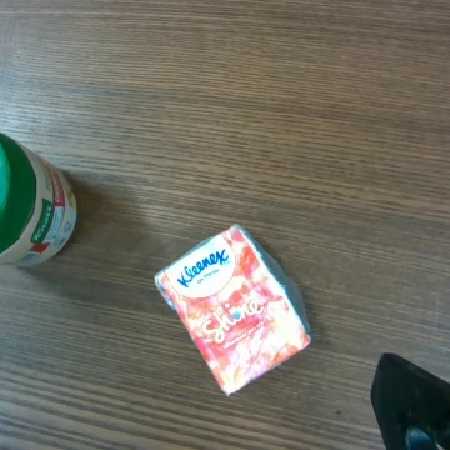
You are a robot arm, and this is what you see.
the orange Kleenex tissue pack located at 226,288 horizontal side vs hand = right
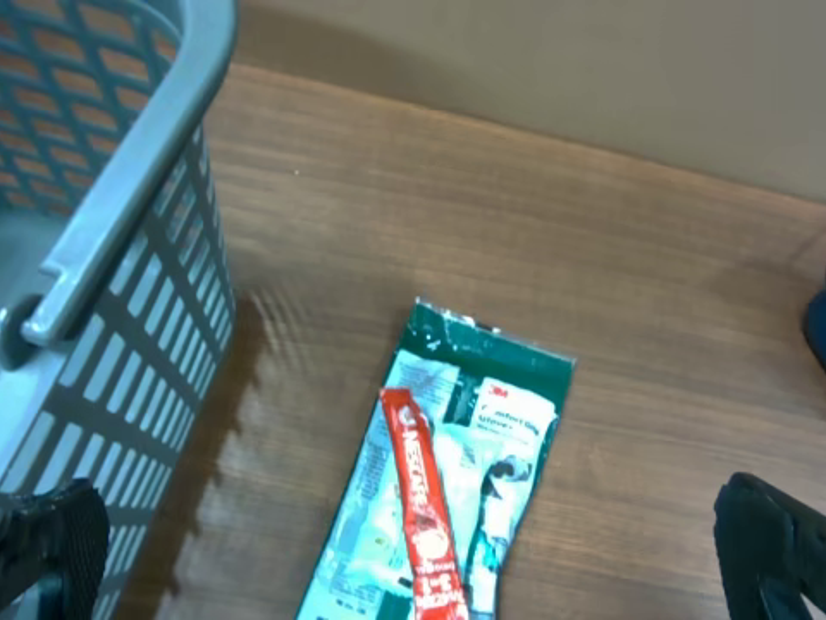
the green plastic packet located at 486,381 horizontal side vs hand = right
